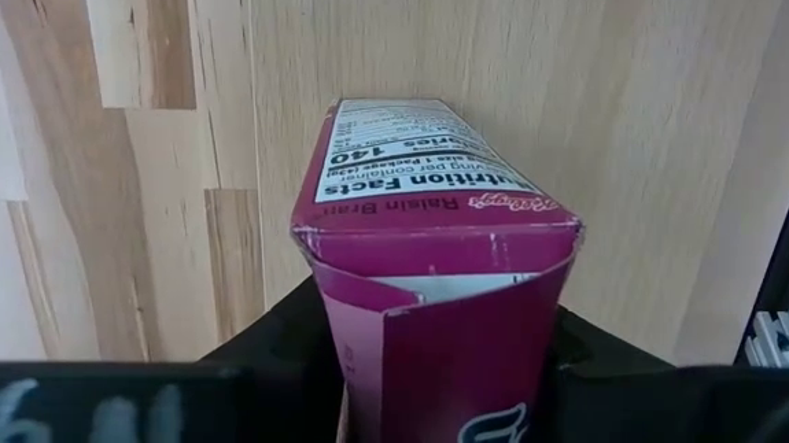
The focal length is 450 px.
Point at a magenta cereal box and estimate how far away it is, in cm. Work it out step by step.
Position in the image: (437, 272)
Edges: (313, 270), (568, 270)
Apparent size = 568 - 313 = 255 px
Actual size ≈ 3.2 cm
Depth = focal length · actual size / apparent size = 450 · 3.2 / 255 = 5.6 cm
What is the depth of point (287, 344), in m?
0.063
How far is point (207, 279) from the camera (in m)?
0.242
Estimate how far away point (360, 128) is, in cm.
10.5
